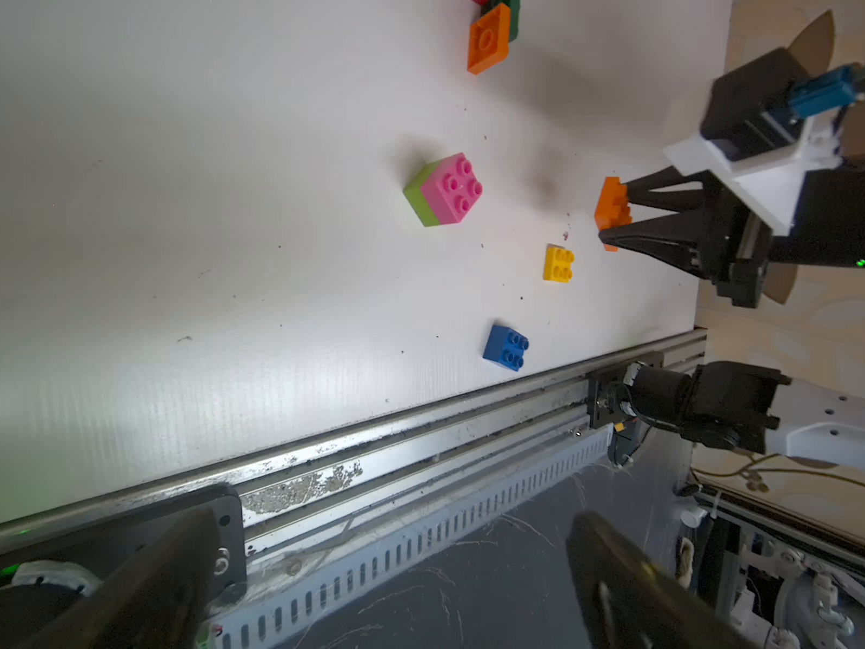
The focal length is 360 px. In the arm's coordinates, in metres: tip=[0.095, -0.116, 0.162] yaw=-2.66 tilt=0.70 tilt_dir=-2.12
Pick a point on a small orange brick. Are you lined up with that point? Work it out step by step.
Small orange brick: pixel (490, 32)
Spot straight below the gripper: (243, 385)
Error right in the image: about 0.178 m
Error up in the image: about 0.225 m
Image right, in the arm's axes = (cos(yaw), sin(yaw)) = (cos(-2.66), sin(-2.66)) = (-0.886, -0.463)
Image up, in the arm's axes = (-sin(yaw), cos(yaw)) = (0.463, -0.886)
Move = error right * image right + error up * image up = 0.178 * (-0.886, -0.463) + 0.225 * (0.463, -0.886) = (-0.054, -0.282) m
New position = tip + move = (0.095, -0.116) + (-0.054, -0.282) = (0.041, -0.398) m
Distance to move = sqrt((-0.054)^2 + (-0.282)^2) = 0.287 m
Lined up (within 0.02 m)? 0.287 >= 0.02, so no
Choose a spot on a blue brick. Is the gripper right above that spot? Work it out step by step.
Blue brick: pixel (504, 350)
Spot straight below the gripper: (243, 385)
Error right in the image: about 0.216 m
Error up in the image: about -0.003 m
Image right, in the arm's axes = (cos(yaw), sin(yaw)) = (cos(-2.66), sin(-2.66)) = (-0.886, -0.463)
Image up, in the arm's axes = (-sin(yaw), cos(yaw)) = (0.463, -0.886)
Move = error right * image right + error up * image up = 0.216 * (-0.886, -0.463) + (-0.003) * (0.463, -0.886) = (-0.193, -0.097) m
New position = tip + move = (0.095, -0.116) + (-0.193, -0.097) = (-0.098, -0.213) m
Distance to move = sqrt((-0.193)^2 + (-0.097)^2) = 0.216 m
Lined up (within 0.02 m)? 0.216 >= 0.02, so no
